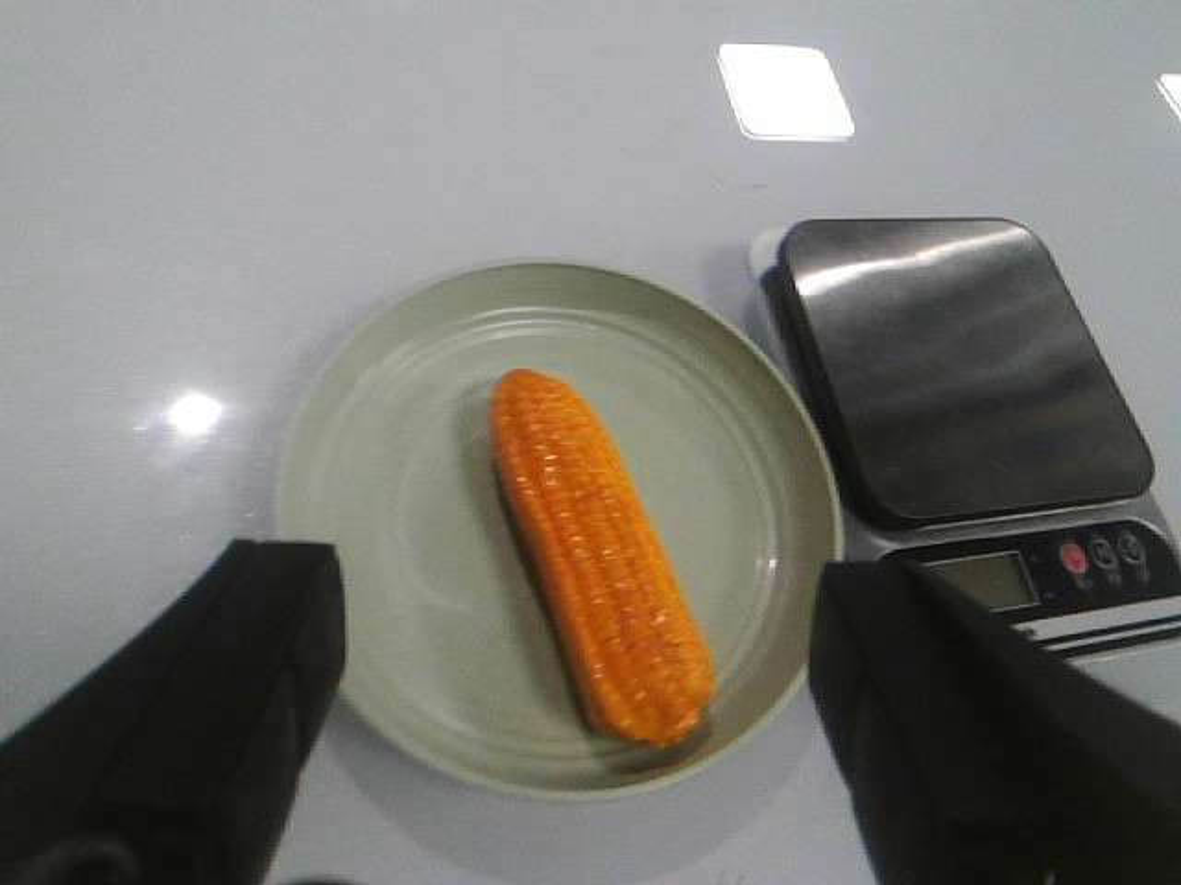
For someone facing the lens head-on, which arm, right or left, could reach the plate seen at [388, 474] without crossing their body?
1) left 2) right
2
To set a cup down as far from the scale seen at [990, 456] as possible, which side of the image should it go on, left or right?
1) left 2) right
1
